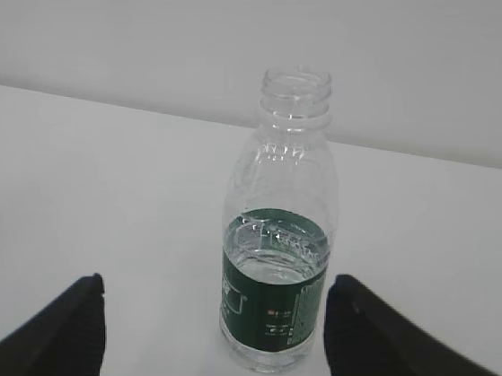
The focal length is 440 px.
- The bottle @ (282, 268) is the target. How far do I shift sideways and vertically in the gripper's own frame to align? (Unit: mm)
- 35 millimeters to the right; 47 millimeters down
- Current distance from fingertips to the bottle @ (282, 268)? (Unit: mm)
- 100 millimeters
